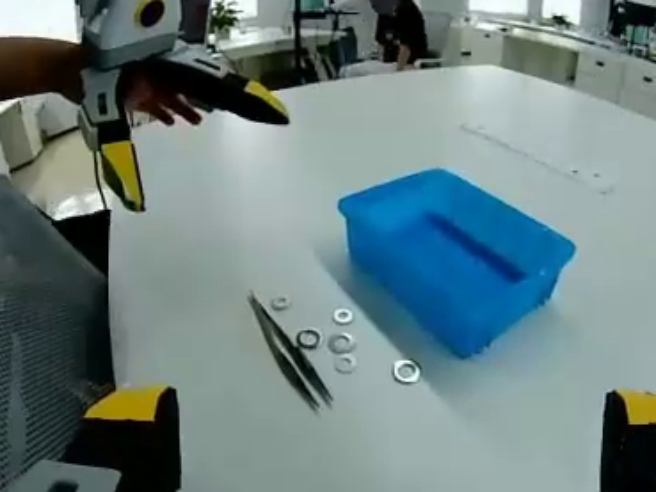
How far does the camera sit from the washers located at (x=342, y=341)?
0.264 m
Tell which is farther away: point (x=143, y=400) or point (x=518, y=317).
point (x=518, y=317)
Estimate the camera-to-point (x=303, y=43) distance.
2.179 m
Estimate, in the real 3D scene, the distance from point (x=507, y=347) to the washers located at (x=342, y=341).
0.119 m
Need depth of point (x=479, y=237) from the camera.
0.330 m
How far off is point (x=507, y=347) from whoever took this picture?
0.241 m
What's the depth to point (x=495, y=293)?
0.282 m
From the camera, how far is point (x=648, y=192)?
0.392 m
